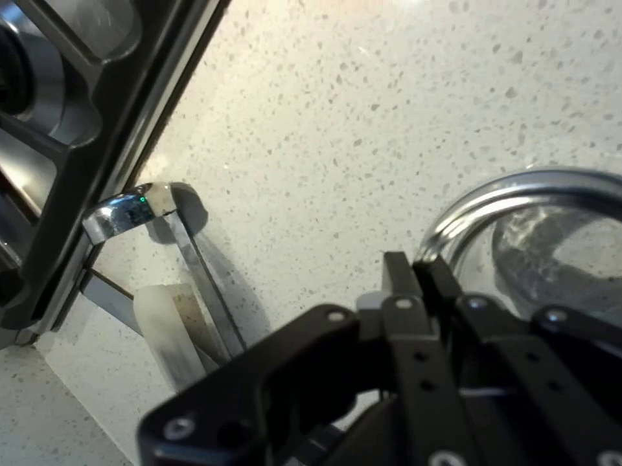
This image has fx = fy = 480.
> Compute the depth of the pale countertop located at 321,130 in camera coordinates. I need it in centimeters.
25.0 cm
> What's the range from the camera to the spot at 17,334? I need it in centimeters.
44.2 cm
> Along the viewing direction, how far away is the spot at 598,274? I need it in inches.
7.9 in
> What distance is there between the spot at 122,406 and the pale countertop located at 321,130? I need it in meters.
0.327 m
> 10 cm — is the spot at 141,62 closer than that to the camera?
no
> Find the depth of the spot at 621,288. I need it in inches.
7.8 in
